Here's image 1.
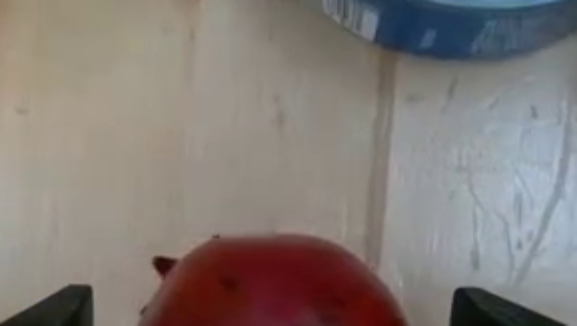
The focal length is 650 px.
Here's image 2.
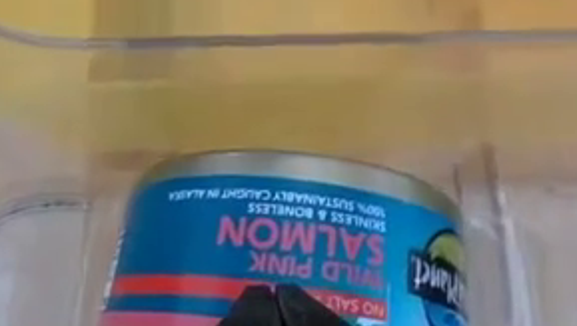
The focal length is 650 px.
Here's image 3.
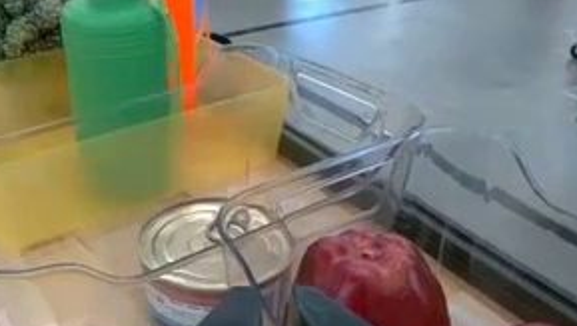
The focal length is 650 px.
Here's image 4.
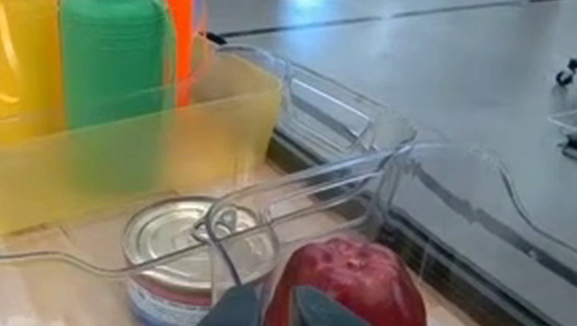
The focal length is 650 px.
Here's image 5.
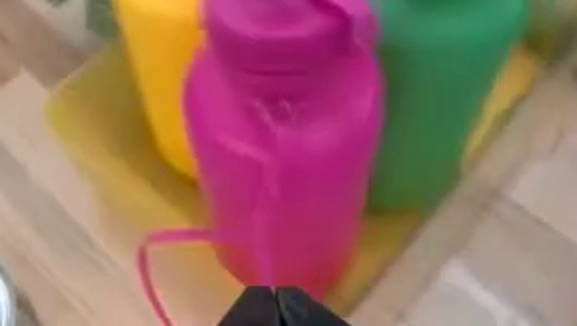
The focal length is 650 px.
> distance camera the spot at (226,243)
26.1cm
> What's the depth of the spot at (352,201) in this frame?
25.7cm
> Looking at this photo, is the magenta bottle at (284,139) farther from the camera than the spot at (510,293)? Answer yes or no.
No
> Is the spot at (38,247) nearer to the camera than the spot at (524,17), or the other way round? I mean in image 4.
The spot at (38,247)
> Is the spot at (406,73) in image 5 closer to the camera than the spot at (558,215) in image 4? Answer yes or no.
Yes
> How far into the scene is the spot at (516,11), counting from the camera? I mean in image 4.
464.3cm
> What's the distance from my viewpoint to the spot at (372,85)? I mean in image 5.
23.2cm
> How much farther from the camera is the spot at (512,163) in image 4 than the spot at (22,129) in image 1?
247.2cm
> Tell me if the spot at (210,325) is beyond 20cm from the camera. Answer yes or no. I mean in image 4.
No
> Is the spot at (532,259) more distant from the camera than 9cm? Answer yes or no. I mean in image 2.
Yes
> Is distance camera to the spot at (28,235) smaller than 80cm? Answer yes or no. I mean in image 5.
Yes
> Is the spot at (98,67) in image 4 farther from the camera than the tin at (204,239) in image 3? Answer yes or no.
Yes
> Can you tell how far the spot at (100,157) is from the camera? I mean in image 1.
14.4cm
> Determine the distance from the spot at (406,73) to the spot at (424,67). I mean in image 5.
0.7cm
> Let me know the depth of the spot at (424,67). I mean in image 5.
25.4cm
